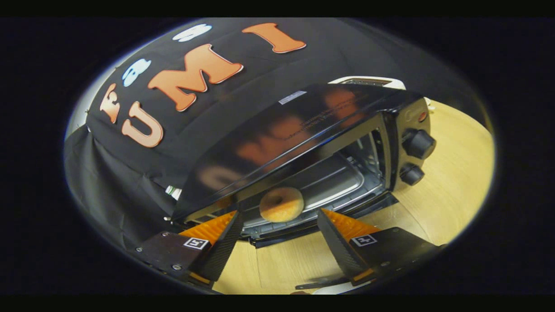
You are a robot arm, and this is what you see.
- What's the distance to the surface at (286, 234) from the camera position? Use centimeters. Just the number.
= 23.2
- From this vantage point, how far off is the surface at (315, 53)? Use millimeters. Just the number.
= 497
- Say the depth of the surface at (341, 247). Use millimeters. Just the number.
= 75
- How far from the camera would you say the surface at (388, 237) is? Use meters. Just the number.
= 0.063
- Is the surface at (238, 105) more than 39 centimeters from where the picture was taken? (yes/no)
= Yes
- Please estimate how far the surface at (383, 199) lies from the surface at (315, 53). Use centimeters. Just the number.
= 69.1
